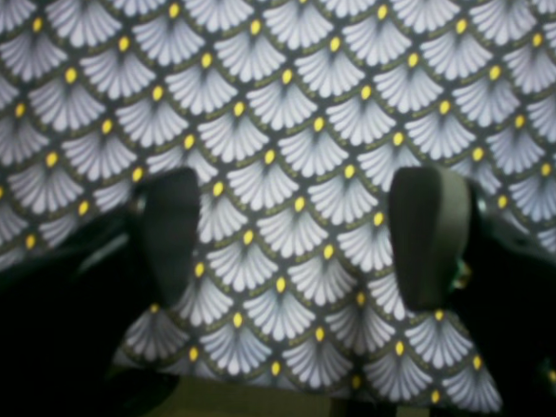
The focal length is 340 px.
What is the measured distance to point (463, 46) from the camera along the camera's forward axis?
0.158 m

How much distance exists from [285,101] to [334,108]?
24 mm

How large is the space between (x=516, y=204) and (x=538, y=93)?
55 millimetres

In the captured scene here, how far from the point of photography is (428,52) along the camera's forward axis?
0.160 m

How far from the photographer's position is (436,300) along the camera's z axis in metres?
0.080

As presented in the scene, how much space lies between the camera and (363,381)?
162 millimetres

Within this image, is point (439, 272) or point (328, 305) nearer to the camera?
point (439, 272)

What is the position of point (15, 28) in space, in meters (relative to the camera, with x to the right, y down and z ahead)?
(-0.126, -0.086, 0.169)

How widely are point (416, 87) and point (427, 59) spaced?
0.015m

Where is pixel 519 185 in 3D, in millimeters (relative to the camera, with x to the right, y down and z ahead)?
(118, -11, 156)

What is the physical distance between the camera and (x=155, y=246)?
0.269ft

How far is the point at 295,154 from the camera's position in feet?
0.536

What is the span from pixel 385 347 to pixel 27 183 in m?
0.190

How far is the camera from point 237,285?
0.538 feet

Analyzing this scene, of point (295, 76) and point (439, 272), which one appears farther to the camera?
point (295, 76)

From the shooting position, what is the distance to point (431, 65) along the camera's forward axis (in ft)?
0.523

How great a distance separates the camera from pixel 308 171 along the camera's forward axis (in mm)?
163

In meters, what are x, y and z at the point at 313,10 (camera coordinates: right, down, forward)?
(0.018, -0.096, 0.163)

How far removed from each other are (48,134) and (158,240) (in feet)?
0.408

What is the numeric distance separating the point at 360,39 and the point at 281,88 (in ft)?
0.148

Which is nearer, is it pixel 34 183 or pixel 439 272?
pixel 439 272
